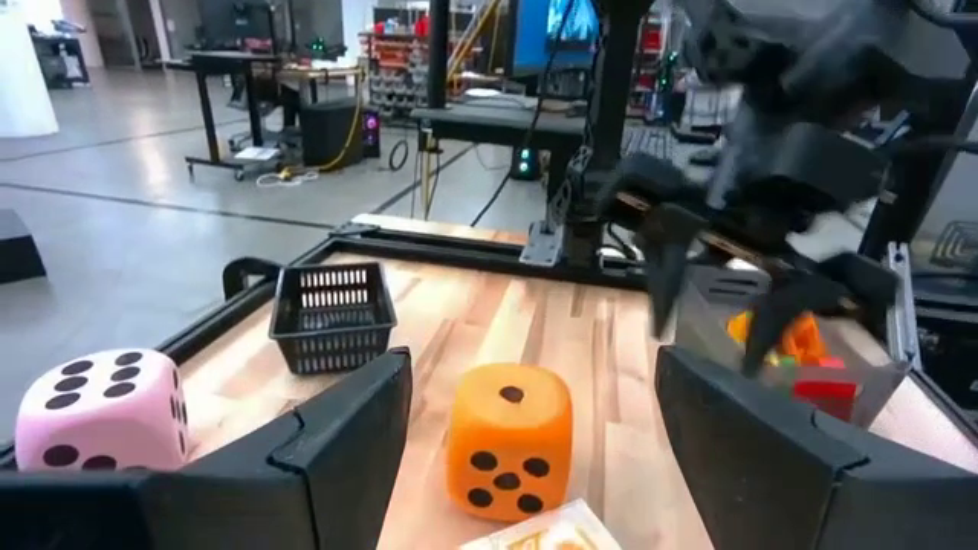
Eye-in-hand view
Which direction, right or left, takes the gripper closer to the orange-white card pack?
right
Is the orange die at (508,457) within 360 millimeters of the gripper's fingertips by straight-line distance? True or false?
true
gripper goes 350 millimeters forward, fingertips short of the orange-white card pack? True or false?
false
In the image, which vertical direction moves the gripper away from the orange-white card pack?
up
